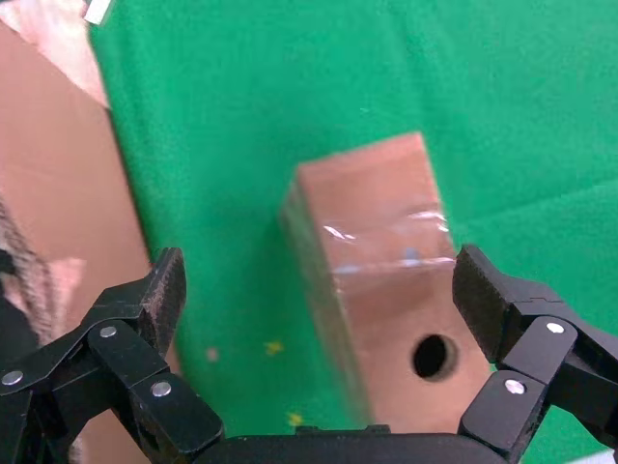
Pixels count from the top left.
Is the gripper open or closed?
Open

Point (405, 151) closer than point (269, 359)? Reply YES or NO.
YES

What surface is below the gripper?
It is a green cloth-like surface.

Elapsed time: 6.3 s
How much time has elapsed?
6.3 s

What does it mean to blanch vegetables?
Boil briefly, then cool in ice water

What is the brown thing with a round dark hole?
It is a brown box with clear tape across it.

